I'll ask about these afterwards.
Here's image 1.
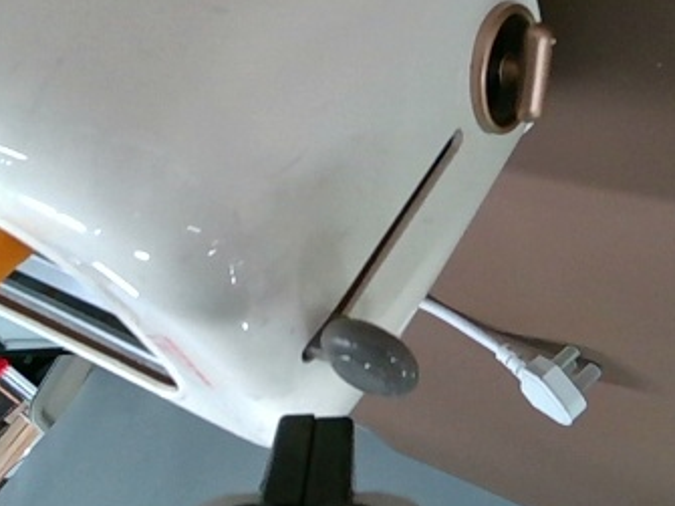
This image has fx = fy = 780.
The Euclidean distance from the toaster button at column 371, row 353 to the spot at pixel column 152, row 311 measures 0.049m.
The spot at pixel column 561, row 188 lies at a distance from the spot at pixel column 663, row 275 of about 0.060m.
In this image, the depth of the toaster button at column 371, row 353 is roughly 0.173m.
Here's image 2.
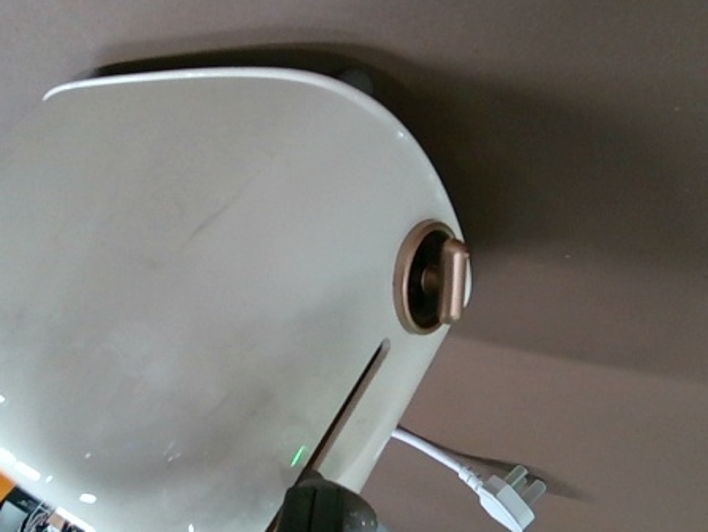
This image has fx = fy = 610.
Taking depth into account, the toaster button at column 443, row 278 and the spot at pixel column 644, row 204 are 0.067m apart.
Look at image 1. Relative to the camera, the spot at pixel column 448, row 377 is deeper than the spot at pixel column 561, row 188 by 0.234m.
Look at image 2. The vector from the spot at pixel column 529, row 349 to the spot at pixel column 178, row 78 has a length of 0.190m.
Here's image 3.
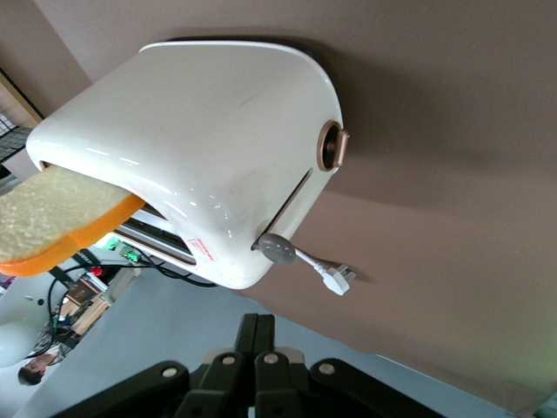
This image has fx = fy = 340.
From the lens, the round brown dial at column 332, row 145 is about 0.252m away.
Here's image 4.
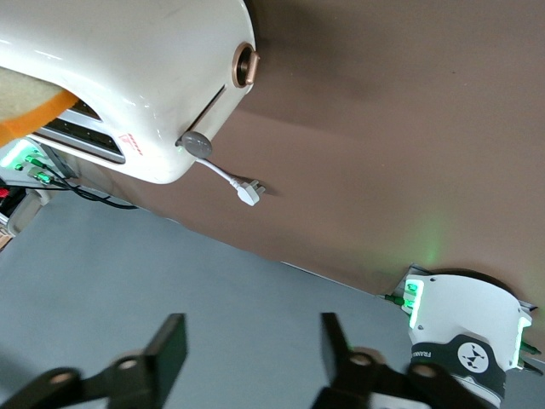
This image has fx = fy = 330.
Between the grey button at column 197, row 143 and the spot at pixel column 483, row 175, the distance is 0.288m.
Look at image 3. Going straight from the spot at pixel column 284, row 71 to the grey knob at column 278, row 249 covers 0.123m.
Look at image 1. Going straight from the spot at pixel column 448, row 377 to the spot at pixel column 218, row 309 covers 0.400m.
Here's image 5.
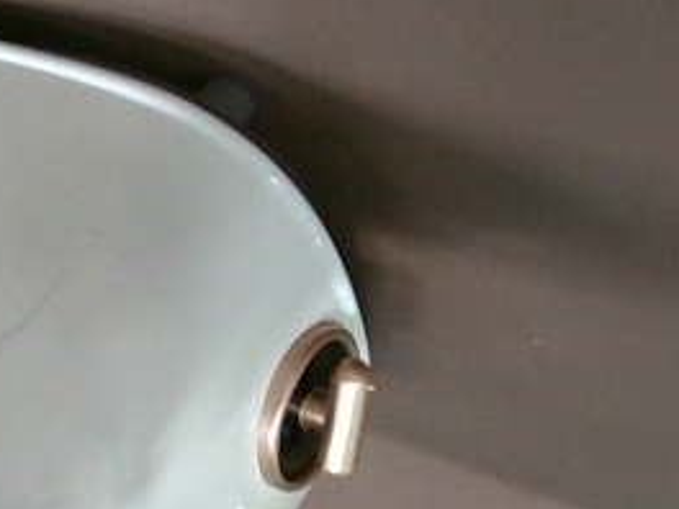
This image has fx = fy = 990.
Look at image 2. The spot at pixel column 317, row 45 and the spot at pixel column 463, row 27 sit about 0.054m from each other.
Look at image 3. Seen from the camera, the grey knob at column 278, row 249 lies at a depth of 0.195m.
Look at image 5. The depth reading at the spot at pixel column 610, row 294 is 0.211m.
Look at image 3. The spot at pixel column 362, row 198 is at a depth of 0.341m.
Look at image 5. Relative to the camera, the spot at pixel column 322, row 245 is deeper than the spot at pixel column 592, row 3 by 0.047m.
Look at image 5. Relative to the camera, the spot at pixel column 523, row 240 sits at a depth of 0.211m.
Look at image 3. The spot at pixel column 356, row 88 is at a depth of 0.256m.
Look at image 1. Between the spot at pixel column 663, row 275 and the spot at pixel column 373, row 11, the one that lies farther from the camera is the spot at pixel column 663, row 275.
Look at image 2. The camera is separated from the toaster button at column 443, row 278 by 0.207m.
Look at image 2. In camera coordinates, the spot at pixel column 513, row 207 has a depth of 0.220m.
